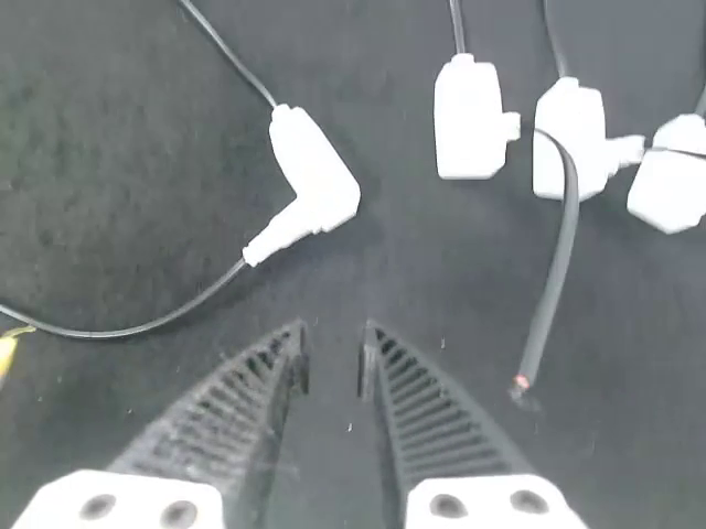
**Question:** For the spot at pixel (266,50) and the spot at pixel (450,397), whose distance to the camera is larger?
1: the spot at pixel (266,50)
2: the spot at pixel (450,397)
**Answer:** 1

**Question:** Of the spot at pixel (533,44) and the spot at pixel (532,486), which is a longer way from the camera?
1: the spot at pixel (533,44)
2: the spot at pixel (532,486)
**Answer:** 1

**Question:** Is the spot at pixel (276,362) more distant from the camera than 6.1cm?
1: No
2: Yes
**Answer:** 2

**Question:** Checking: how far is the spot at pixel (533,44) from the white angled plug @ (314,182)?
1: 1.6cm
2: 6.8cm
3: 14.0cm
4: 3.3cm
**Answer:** 3

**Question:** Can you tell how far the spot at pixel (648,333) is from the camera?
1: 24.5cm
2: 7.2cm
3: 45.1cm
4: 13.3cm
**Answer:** 1

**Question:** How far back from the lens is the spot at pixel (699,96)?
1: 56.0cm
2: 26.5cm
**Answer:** 2

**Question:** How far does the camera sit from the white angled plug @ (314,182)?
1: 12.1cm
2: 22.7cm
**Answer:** 2

